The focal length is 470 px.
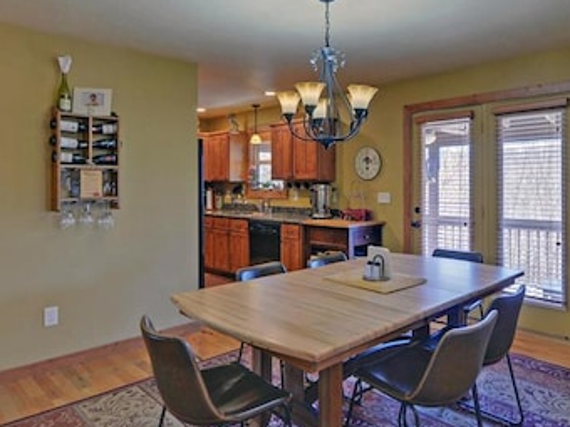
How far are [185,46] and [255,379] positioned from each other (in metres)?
2.67

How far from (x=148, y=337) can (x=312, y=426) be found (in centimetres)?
93

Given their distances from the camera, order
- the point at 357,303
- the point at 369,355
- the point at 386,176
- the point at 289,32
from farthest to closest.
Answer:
the point at 386,176, the point at 289,32, the point at 369,355, the point at 357,303

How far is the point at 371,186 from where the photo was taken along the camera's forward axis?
204 inches

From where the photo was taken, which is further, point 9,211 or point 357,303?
point 9,211

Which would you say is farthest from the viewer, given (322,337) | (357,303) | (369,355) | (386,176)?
(386,176)

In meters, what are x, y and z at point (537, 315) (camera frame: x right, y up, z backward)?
(2.19, -0.88, -3.92)

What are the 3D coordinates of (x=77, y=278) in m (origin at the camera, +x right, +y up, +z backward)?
(-1.55, -0.49, -3.72)

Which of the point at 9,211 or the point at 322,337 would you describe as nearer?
the point at 322,337

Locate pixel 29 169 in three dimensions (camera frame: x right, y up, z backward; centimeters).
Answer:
(-179, 31, -345)

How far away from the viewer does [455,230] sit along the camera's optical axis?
4.46 meters

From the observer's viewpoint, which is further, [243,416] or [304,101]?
[304,101]

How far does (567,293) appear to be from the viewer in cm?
373

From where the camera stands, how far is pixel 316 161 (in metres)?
5.62

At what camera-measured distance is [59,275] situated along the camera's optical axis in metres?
3.63

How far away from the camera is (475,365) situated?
1939mm

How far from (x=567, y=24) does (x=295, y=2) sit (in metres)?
1.90

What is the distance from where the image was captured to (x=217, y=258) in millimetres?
6789

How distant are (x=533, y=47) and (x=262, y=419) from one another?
3.39m

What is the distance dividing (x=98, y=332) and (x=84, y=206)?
0.99 m

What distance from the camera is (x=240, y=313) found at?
211cm

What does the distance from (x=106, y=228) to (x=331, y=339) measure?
2.61 m

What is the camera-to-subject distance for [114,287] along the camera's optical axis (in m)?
3.91
